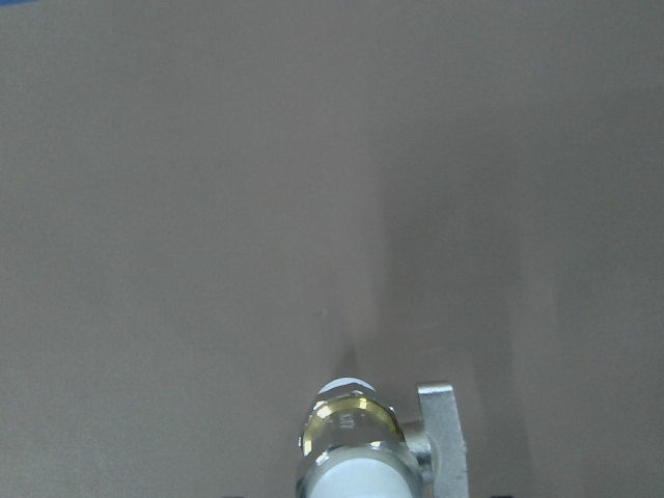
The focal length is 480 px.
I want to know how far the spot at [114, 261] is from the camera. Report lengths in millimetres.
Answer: roughly 221 millimetres
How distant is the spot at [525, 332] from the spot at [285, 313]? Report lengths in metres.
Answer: roughly 0.11 metres
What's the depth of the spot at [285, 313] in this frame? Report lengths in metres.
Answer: roughly 0.22 metres
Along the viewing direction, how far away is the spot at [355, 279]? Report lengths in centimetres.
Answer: roughly 22 centimetres
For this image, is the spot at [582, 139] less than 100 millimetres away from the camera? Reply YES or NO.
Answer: NO
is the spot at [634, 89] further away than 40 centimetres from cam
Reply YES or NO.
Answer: NO
